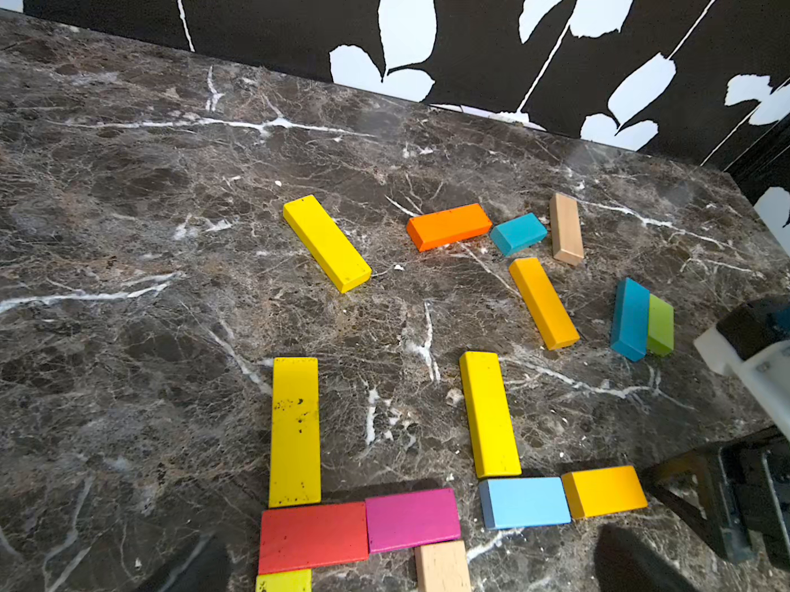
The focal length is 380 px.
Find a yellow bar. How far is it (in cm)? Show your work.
Location: (342, 262)
Endpoints: (294, 200), (358, 284)
Size in the image = √((358 − 294)² + (284 − 200)²) = 106 px
Physical size ≈ 9.3 cm
Distance = focal length × physical size ÷ size in the image = 380 × 9.3 ÷ 106 = 33.3 cm
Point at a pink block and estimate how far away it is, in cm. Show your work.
Location: (410, 519)
Endpoints: (367, 526), (458, 513)
Size in the image = √((458 − 367)² + (526 − 513)²) = 92 px
Physical size ≈ 5.9 cm
Distance = focal length × physical size ÷ size in the image = 380 × 5.9 ÷ 92 = 24.4 cm
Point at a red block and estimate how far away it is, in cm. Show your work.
Location: (311, 536)
Endpoints: (260, 542), (367, 531)
Size in the image = √((367 − 260)² + (542 − 531)²) = 108 px
Physical size ≈ 5.9 cm
Distance = focal length × physical size ÷ size in the image = 380 × 5.9 ÷ 108 = 20.8 cm
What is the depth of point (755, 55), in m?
0.544
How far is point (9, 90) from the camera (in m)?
0.319
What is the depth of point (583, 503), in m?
0.276
